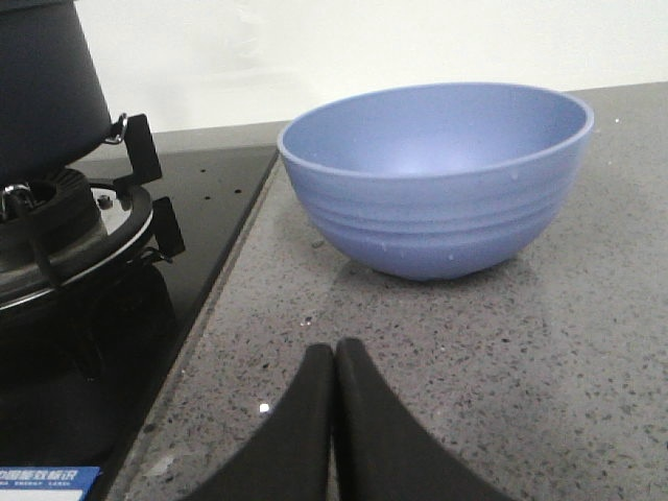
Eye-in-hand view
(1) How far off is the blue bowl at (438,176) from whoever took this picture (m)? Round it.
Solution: Depth: 0.19 m.
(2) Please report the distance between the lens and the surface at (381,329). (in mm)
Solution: That's 231 mm.
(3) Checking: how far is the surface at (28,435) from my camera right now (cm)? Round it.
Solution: The surface at (28,435) sits about 19 cm away.
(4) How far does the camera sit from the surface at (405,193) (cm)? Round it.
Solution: Around 20 cm.
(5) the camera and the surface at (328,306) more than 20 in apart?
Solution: no
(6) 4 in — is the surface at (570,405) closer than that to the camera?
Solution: no
